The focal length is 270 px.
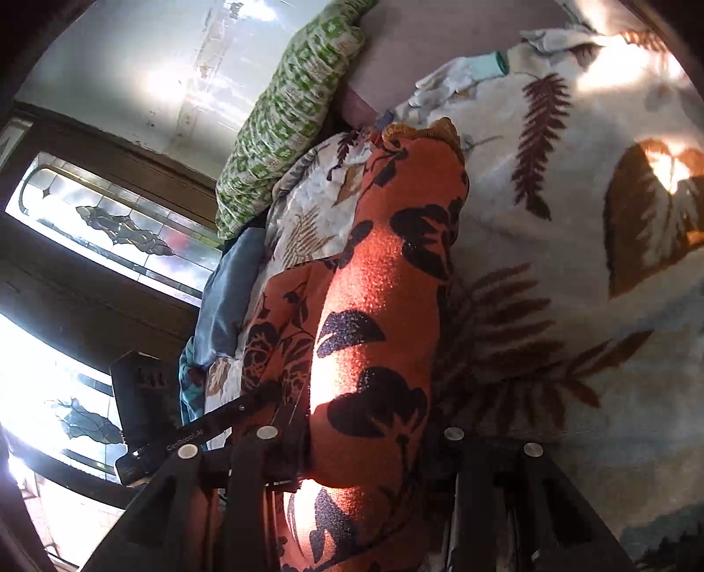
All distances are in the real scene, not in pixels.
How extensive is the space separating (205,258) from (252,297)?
74.6 cm

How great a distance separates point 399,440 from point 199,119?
4.268ft

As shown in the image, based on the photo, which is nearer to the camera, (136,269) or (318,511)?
(318,511)

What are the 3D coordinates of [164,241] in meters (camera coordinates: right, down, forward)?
(-0.845, -0.303, 0.942)

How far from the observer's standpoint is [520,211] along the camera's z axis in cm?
17.1

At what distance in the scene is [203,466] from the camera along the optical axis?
6.2 centimetres

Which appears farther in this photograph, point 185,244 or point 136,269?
point 185,244

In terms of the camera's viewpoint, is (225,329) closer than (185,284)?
Yes

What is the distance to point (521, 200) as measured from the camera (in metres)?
0.172

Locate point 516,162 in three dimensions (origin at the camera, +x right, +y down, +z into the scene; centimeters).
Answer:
(14.2, -13.2, 18.4)

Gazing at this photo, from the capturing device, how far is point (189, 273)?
102.9 centimetres

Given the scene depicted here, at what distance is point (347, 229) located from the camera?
35.5 centimetres

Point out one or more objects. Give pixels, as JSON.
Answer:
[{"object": "stained-glass window", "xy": [101, 229]}]

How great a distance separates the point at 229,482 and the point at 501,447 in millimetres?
80

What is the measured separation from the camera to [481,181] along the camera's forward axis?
208 millimetres

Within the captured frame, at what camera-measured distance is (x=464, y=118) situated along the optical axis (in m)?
0.252

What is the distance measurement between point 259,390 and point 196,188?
1.238 m

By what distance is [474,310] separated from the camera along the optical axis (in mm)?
175
